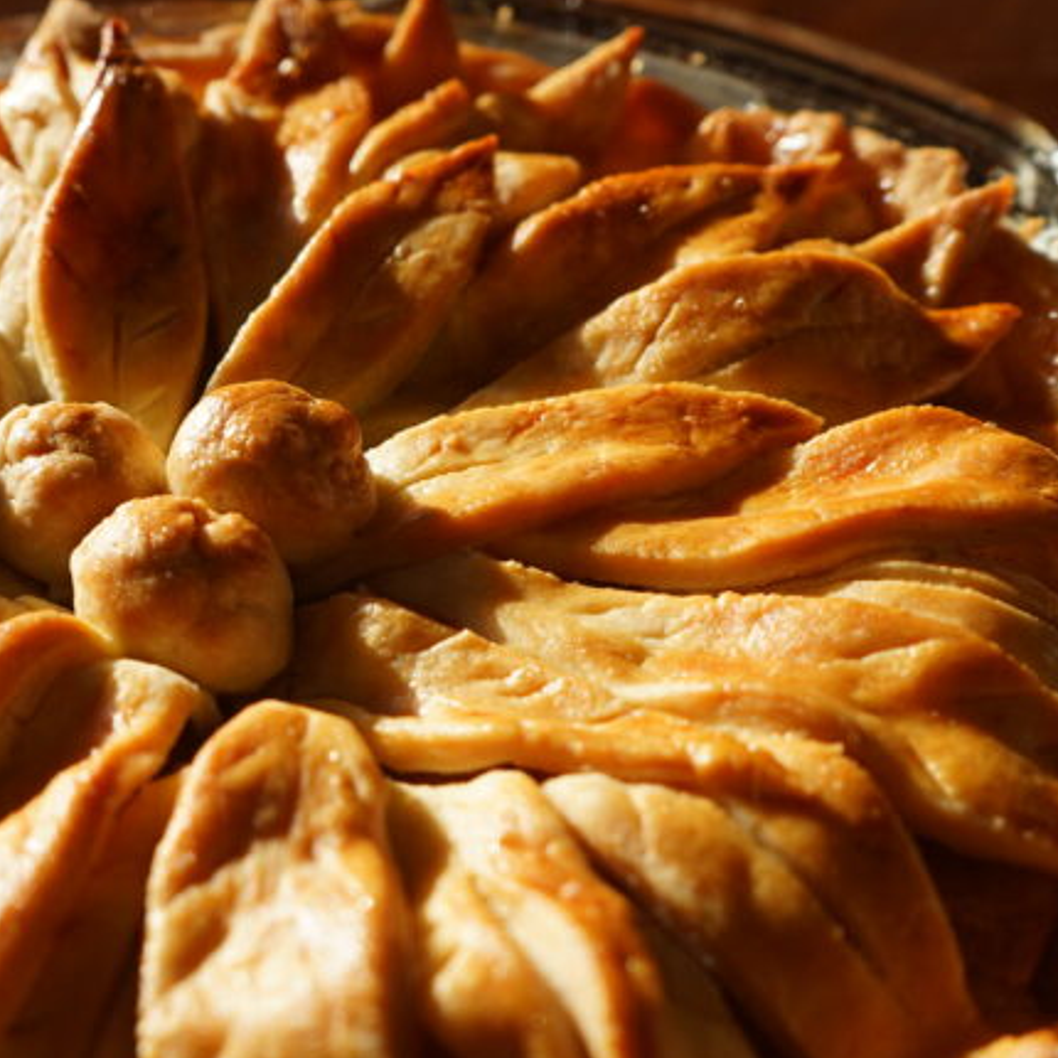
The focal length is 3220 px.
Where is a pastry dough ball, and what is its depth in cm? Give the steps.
Position in the image: (185, 591)
Opposite edges: (79, 542), (286, 640)
Size in the image = √((286 − 79)² + (640 − 542)²) = 229 px
Real size ≈ 2.5 cm
Distance = focal length × real size ÷ size in the image = 3220 × 2.5 ÷ 229 = 35.2 cm
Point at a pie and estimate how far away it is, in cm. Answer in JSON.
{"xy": [244, 712], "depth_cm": 35.1}
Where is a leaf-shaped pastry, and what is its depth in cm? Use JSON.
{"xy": [879, 709], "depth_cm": 35.4}
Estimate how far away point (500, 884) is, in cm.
33.5
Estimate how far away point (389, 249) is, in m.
0.399
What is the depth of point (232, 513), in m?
0.365
